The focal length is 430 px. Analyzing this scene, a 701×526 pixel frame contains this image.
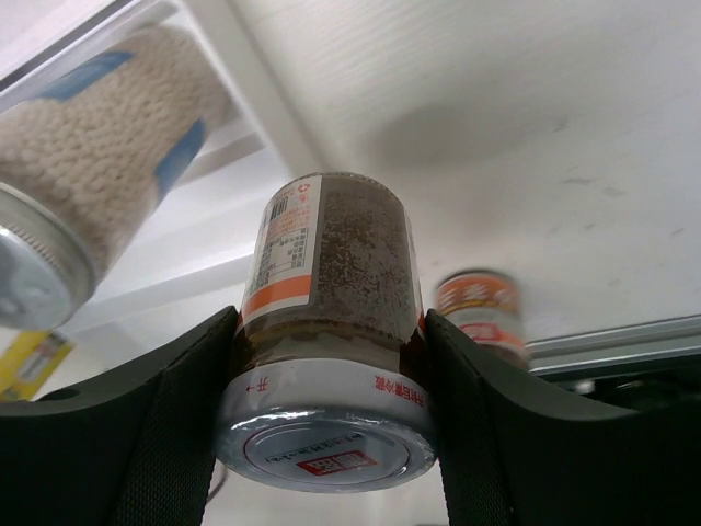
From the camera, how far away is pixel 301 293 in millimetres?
118

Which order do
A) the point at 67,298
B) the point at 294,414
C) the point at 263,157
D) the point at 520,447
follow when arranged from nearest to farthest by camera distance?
the point at 520,447
the point at 294,414
the point at 67,298
the point at 263,157

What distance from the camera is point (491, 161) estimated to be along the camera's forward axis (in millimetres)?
246

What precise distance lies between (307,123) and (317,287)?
0.512 feet

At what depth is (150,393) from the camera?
8.0 centimetres

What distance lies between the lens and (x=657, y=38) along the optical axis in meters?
0.193

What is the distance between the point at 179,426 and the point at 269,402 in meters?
0.020

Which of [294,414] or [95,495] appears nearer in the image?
[95,495]

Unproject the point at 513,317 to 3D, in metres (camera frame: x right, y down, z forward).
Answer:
(0.105, 0.031, 0.278)

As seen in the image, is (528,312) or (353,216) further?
(528,312)

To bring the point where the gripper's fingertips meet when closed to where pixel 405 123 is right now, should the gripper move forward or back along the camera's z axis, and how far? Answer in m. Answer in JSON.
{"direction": "forward", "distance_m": 0.088}

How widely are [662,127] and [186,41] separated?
9.71 inches

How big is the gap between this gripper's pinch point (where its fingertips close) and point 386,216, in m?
0.039

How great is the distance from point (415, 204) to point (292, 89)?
0.331 ft

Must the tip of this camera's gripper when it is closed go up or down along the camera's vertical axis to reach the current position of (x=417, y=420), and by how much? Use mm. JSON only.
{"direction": "down", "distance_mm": 19}

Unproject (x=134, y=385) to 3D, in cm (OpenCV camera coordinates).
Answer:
(-4.1, 2.2, 8.1)

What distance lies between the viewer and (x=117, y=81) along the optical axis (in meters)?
0.171

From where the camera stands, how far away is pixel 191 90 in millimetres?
200

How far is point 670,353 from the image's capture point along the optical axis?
33.6cm

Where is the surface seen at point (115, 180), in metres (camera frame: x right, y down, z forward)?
(-0.082, -0.031, 0.148)

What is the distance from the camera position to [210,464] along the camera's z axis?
4.48 inches

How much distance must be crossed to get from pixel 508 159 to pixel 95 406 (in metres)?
0.235

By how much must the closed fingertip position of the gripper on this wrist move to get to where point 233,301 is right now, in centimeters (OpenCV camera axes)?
(-9.2, 1.1, 21.1)

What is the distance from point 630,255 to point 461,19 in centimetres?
18.7

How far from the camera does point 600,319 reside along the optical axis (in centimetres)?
32.1

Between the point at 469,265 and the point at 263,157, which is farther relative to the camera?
the point at 469,265

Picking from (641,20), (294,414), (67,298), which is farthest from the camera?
(641,20)
